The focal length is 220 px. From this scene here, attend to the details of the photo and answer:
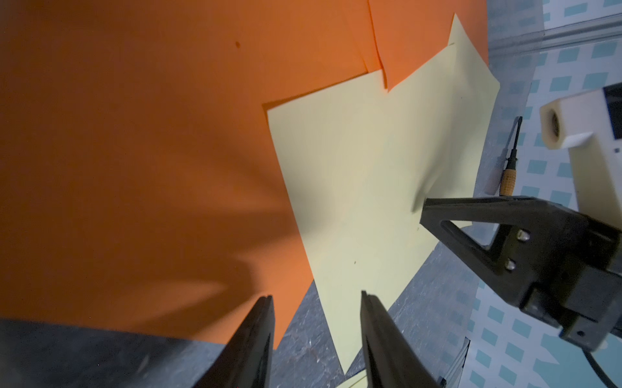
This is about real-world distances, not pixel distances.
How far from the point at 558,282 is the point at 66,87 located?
24.2cm

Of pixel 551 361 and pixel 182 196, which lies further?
pixel 551 361

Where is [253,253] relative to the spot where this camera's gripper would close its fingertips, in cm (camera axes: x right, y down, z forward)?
(-2.7, -2.3, 0.2)

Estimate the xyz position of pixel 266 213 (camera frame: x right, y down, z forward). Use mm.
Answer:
(-21, 11, 98)

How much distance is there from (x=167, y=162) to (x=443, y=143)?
0.225 metres

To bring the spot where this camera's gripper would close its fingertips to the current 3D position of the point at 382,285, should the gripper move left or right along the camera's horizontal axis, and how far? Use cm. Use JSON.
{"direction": "right", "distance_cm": 5.8}

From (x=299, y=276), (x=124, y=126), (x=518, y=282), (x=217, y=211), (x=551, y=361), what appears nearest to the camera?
(x=124, y=126)

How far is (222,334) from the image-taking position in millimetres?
95

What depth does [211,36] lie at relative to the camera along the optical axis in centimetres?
7.1

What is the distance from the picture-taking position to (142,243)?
0.070 metres

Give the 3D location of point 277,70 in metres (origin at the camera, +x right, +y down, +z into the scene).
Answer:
(-0.015, -0.044, 0.087)

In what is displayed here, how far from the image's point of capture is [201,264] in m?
0.083

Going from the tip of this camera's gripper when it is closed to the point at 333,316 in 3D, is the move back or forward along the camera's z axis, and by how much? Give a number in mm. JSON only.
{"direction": "forward", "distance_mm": 53}

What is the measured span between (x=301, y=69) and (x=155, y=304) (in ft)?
0.332

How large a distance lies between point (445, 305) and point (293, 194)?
0.374 m

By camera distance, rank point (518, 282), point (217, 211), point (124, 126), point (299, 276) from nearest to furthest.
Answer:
1. point (124, 126)
2. point (217, 211)
3. point (299, 276)
4. point (518, 282)

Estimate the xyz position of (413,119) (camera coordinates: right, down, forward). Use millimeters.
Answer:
(75, -49, 164)

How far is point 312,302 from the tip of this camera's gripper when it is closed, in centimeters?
3.9

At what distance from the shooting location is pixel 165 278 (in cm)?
7.6

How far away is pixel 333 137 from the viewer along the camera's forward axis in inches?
4.50

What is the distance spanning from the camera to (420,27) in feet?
0.479

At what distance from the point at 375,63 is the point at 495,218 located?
0.133 meters

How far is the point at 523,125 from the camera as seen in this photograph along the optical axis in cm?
53.9

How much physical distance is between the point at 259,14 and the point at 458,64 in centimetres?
20.0

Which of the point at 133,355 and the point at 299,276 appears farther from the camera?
the point at 299,276

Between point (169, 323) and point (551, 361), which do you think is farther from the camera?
point (551, 361)

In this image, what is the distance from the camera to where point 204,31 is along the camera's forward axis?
0.069 meters
